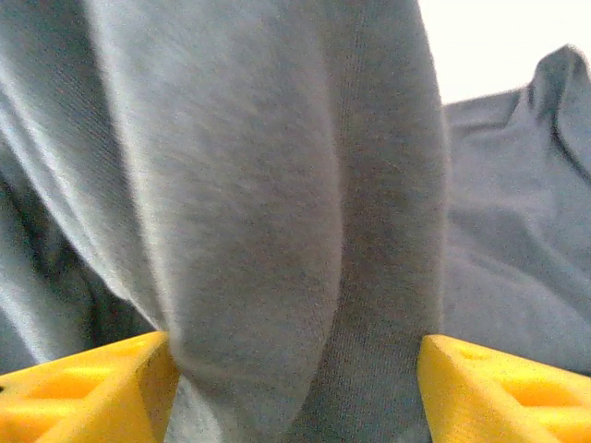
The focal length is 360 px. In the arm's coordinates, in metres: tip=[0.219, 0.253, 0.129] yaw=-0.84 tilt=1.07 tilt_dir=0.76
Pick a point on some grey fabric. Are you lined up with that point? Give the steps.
Grey fabric: pixel (235, 159)
Spot straight below the gripper: (298, 351)
Error right in the picture ≈ -0.009 m
Error up in the picture ≈ 0.019 m
Picture right, in the arm's axes = (cos(yaw), sin(yaw)) = (cos(-0.84), sin(-0.84)) = (0.667, -0.745)
Picture up, in the arm's axes = (-sin(yaw), cos(yaw)) = (0.745, 0.667)
Move = error right * picture right + error up * picture up = -0.009 * (0.667, -0.745) + 0.019 * (0.745, 0.667) = (0.008, 0.019) m
Target = tip + move = (0.219, 0.253) + (0.008, 0.019) = (0.227, 0.272) m
Length of the move = sqrt(0.008^2 + 0.019^2) = 0.021 m
Lined up (within 0.02 m)? 0.021 >= 0.02, so no
